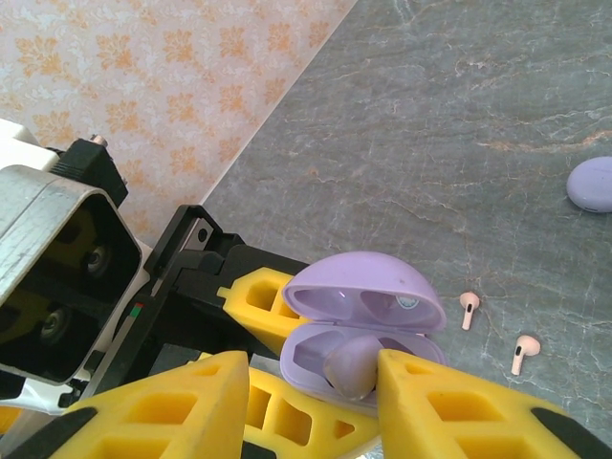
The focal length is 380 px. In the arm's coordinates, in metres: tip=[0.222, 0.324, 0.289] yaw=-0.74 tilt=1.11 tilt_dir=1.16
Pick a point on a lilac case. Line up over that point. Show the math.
Lilac case: at (356, 294)
Spot straight below the gripper: (326, 371)
Error right in the image ≈ 0.011 m
Error up in the image ≈ 0.019 m
Image right, in the arm's axes = (cos(yaw), sin(yaw)) = (cos(-0.74), sin(-0.74)) = (0.738, -0.674)
Image up, in the arm's axes = (-sin(yaw), cos(yaw)) = (0.674, 0.738)
Move = error right × image right + error up × image up = 0.011 × (0.738, -0.674) + 0.019 × (0.674, 0.738) = (0.021, 0.007) m
New position = tip + move = (0.222, 0.324) + (0.021, 0.007) = (0.243, 0.331) m
Distance to move = √(0.021² + 0.007²) = 0.022 m
Lined up before moving (within 0.02 m)? 0.022 ≥ 0.02, so no
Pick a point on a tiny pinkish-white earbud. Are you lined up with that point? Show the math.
Tiny pinkish-white earbud: at (470, 301)
Spot straight below the gripper: (326, 371)
Error right in the image ≈ 0.001 m
Error up in the image ≈ 0.098 m
Image right, in the arm's axes = (cos(yaw), sin(yaw)) = (cos(-0.74), sin(-0.74)) = (0.738, -0.674)
Image up, in the arm's axes = (-sin(yaw), cos(yaw)) = (0.674, 0.738)
Move = error right × image right + error up × image up = 0.001 × (0.738, -0.674) + 0.098 × (0.674, 0.738) = (0.067, 0.072) m
New position = tip + move = (0.222, 0.324) + (0.067, 0.072) = (0.289, 0.396) m
Distance to move = √(0.067² + 0.072²) = 0.098 m
Lined up (within 0.02 m)? 0.098 ≥ 0.02, so no
